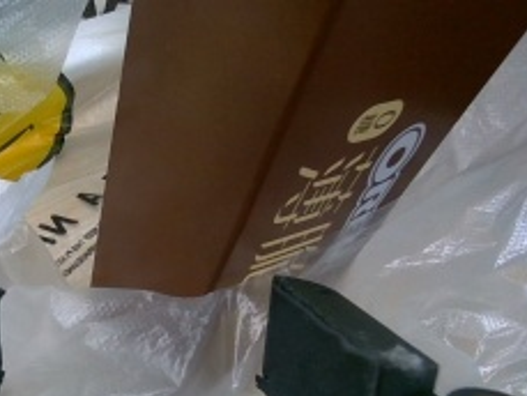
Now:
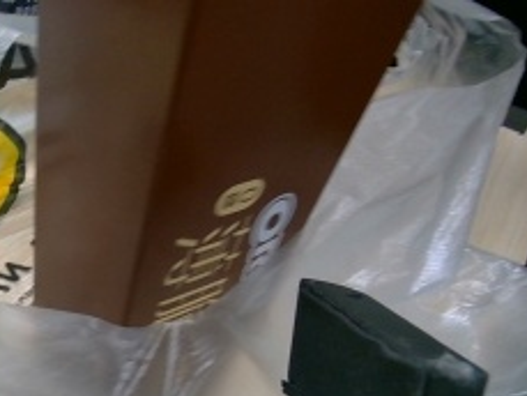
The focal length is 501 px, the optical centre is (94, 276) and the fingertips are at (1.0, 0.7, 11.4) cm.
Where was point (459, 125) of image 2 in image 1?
out of view
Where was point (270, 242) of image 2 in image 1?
[385, 183]
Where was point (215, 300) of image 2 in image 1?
[313, 247]
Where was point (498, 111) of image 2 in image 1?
out of view
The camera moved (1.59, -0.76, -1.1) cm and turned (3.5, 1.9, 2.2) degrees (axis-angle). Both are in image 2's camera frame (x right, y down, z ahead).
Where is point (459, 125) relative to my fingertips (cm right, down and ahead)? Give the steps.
In image 1: out of view, so can't triangulate
Depth ≈ 20.1 cm
Right of the camera ≈ 14.8 cm
Down from the camera ≈ -6.2 cm
From the fingertips = (right, down, depth) − fingertips = (14.8, -6.2, 20.1) − (1.0, 0.7, 11.4) = (13.8, -6.9, 8.7) cm
Between the fingers? no
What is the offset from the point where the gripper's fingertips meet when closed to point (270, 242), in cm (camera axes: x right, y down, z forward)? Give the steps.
In image 1: (385, 183)
Lens distortion: small
Corrected for the turn = (385, 183) rotated by (-3.5, -1.9, -2.2) degrees = (357, 205)
Disparity in x = 357 − 270 = 87 px
Pixels from centre = 357 − 94 = 263 px
Depth = (focal length × move right − pixels from centre × move ahead) ÷ disparity = (501 × 1.59 − 263 × (-1.1)) ÷ 87 = (796.59 − (-289.3)) ÷ 87 = 1085.89 ÷ 87 = 12.5 cm
Right of the camera = (x − centre x) × depth ÷ focal length = (270 − 94) × 12.5 ÷ 501 = 4.4 cm
Down from the camera = (y − centre y) × depth ÷ focal length = (242 − 276) × 12.5 ÷ 501 = -0.8 cm
From the fingertips = (right, down, depth) − fingertips = (4.4, -0.8, 12.5) − (1.0, 0.7, 11.4) = (3.4, -1.5, 1.1) cm
Between the fingers? no
